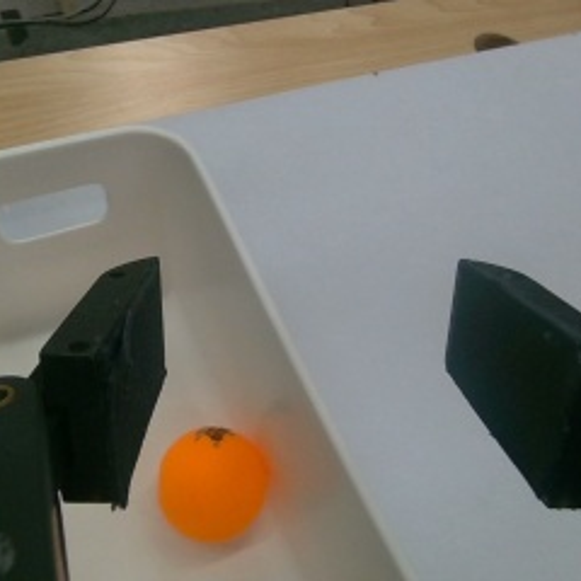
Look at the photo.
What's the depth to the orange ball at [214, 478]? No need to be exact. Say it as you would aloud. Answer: nineteen centimetres
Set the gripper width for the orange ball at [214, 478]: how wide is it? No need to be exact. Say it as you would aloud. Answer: four centimetres
